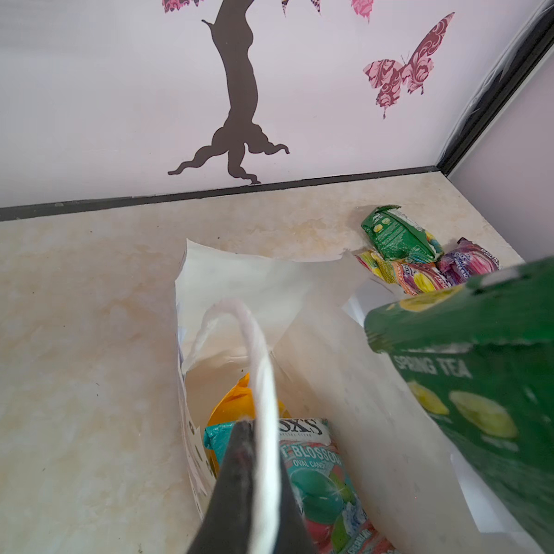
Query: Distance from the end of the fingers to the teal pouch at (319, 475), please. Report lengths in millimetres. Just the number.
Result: 191
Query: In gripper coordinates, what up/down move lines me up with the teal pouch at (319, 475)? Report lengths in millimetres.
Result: 161 down
